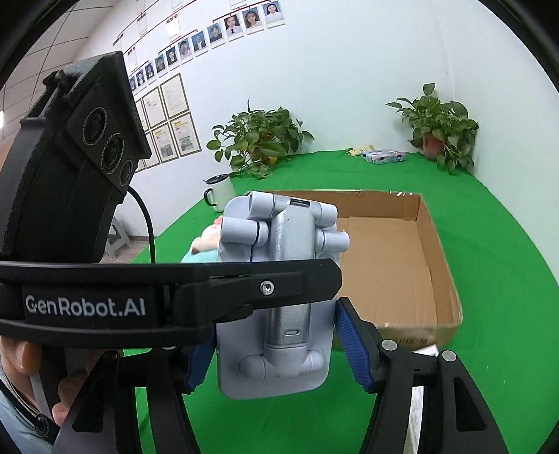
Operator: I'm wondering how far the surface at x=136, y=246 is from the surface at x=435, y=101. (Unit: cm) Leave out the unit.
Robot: 331.2
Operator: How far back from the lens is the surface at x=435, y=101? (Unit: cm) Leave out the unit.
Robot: 69.2
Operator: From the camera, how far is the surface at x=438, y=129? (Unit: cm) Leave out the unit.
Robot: 70.3
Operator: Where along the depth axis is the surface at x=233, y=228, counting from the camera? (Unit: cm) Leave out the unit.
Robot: 10.2
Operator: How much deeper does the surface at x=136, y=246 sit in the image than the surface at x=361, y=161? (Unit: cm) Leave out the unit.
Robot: 153.3
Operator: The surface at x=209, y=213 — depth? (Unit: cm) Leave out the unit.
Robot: 75.9
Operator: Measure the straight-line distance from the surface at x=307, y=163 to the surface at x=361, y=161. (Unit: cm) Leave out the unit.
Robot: 26.7
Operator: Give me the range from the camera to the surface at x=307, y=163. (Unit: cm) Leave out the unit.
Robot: 106.5
